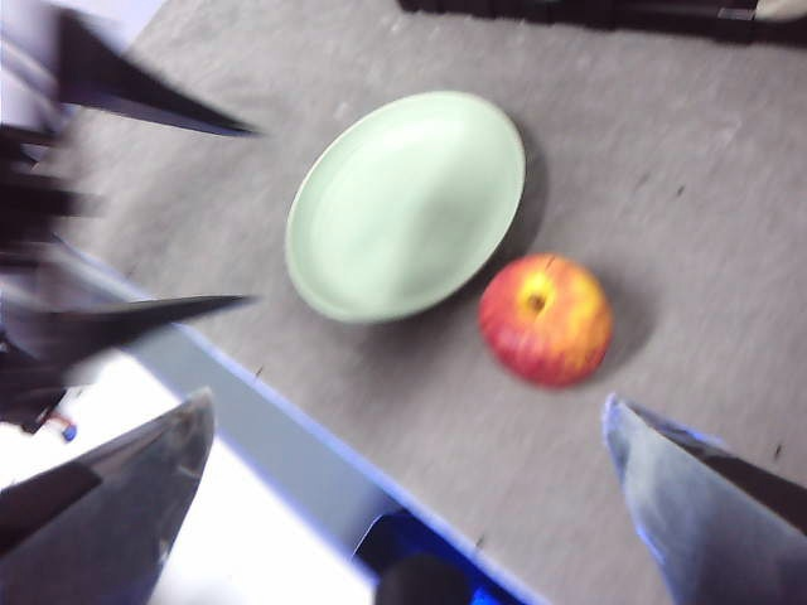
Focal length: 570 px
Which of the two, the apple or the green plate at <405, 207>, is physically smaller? apple
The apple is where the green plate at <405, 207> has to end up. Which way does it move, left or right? right
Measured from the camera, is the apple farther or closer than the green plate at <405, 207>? closer
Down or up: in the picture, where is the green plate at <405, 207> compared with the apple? up
